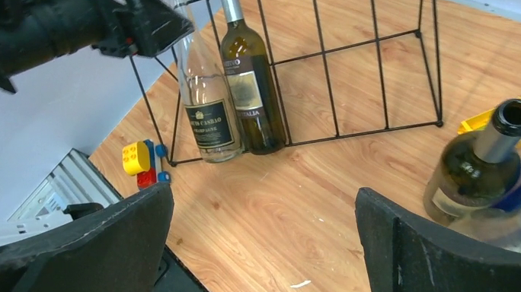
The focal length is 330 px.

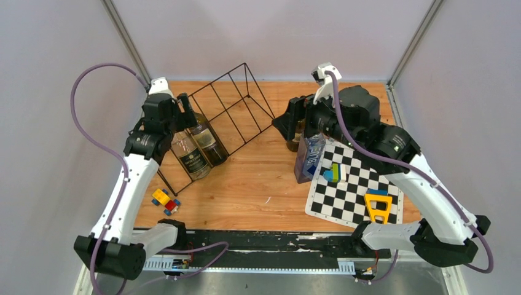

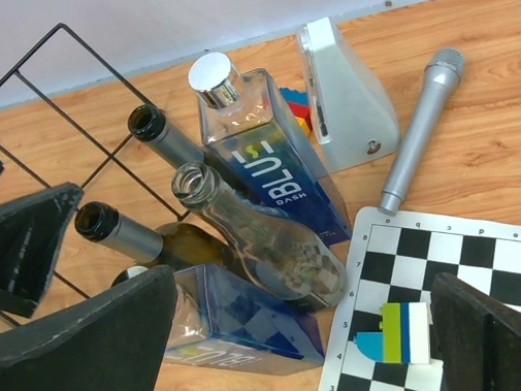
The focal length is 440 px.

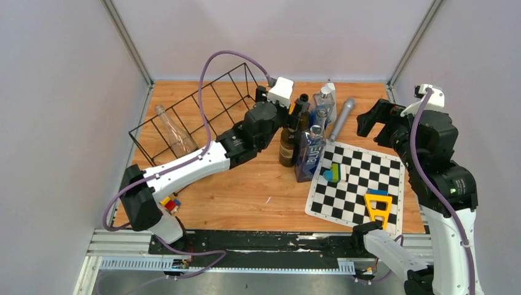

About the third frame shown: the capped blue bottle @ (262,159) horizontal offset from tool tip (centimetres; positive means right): -4
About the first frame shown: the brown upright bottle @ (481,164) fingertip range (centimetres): 25
